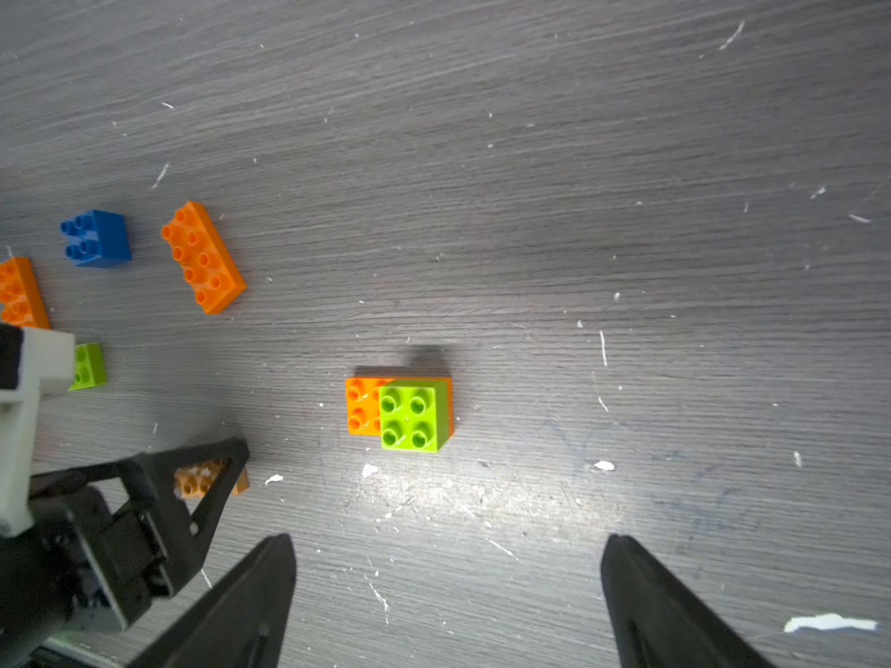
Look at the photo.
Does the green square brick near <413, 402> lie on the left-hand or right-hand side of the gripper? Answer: Left
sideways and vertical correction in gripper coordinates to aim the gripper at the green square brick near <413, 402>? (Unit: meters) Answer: Left 0.025 m and down 0.024 m
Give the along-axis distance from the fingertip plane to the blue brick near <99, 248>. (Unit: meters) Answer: 0.195 m
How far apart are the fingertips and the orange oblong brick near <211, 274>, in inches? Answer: 9.6 in
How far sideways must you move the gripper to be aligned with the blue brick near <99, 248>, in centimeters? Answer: Left 25.3 cm
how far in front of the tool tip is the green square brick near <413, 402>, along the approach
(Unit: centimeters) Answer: 9.4 cm
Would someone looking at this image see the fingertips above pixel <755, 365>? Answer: No
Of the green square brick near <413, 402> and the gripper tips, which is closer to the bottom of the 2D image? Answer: The gripper tips
